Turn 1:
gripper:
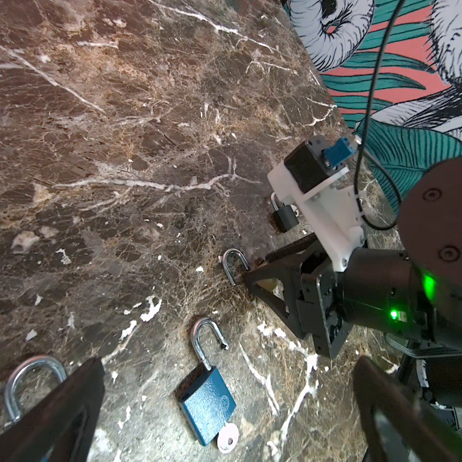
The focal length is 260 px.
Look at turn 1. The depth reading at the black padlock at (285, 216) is 333 millimetres.
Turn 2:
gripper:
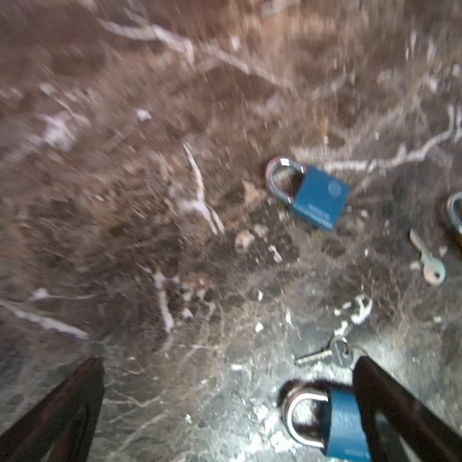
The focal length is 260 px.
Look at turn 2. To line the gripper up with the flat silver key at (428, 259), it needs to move 163 millimetres to the right.
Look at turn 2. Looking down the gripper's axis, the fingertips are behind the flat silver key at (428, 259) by 108 millimetres.
